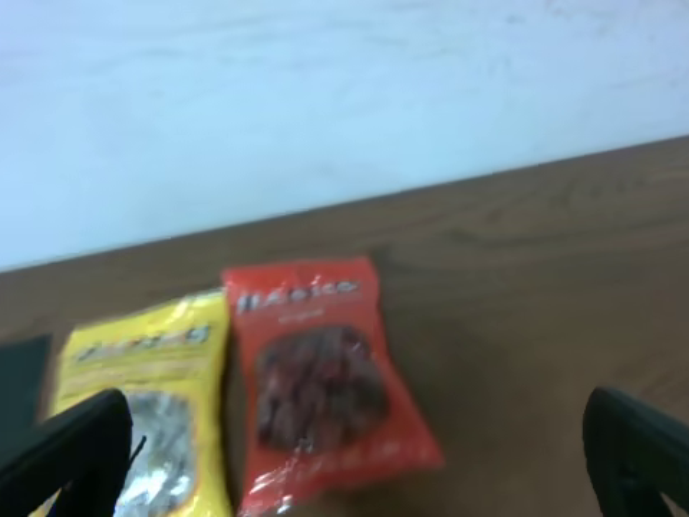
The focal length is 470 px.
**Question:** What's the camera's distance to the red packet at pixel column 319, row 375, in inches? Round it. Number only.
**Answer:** 11

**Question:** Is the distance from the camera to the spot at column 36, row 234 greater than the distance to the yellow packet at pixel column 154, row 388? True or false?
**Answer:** true

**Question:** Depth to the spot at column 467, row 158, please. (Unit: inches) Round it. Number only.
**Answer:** 18

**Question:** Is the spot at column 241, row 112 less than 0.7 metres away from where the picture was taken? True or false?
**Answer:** true

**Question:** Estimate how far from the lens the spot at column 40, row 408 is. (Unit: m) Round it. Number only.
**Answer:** 0.31

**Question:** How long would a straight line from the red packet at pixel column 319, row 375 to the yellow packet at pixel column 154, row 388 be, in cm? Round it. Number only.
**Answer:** 10

